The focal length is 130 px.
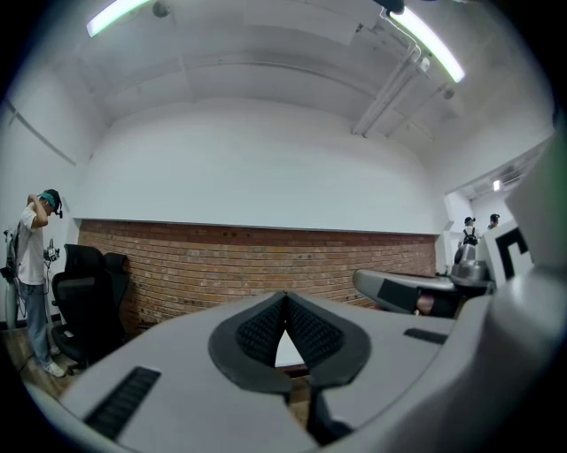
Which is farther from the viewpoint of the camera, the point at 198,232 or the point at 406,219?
the point at 406,219

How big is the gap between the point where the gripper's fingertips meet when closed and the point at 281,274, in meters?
1.03

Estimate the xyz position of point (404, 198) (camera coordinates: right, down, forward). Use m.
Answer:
(1.602, -0.372, 1.398)

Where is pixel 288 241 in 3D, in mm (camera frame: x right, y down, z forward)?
(43, 127, 1155)

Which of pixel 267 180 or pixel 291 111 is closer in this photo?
pixel 267 180

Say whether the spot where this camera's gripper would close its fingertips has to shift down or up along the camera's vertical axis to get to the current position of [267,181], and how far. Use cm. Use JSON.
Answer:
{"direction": "up", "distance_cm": 43.1}

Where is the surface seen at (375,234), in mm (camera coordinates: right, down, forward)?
(1041, 95, 1346)

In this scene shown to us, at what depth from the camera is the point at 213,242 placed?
1.04m

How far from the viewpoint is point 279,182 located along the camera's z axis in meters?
1.10

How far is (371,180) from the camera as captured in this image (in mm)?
1324

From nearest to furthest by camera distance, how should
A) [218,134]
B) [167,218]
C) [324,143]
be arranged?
[167,218]
[218,134]
[324,143]

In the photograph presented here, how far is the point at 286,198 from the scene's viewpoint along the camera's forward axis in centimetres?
108.3

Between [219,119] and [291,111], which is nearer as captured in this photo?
[219,119]

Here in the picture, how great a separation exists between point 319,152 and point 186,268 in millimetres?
1667

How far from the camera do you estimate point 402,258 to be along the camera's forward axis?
1364 millimetres

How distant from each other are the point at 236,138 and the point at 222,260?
1.15 m

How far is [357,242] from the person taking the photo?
127.6 cm

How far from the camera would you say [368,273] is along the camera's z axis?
0.13 meters

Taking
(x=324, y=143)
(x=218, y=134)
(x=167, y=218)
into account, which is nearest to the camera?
(x=167, y=218)

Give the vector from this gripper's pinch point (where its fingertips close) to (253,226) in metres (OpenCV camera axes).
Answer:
(-0.235, -0.051, 0.899)

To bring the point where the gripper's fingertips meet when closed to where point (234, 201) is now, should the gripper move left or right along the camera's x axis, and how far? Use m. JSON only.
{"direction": "left", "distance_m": 0.392}

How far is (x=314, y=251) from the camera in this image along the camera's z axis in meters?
1.18

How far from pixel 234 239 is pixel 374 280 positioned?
1.09 metres

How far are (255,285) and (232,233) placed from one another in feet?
1.56

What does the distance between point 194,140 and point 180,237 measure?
38.13 inches

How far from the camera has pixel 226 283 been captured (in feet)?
3.25

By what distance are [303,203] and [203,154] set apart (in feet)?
3.37
